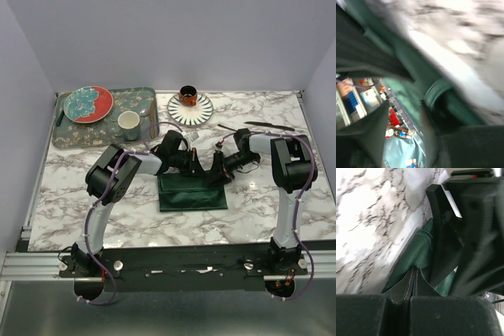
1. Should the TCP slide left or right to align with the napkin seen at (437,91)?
right
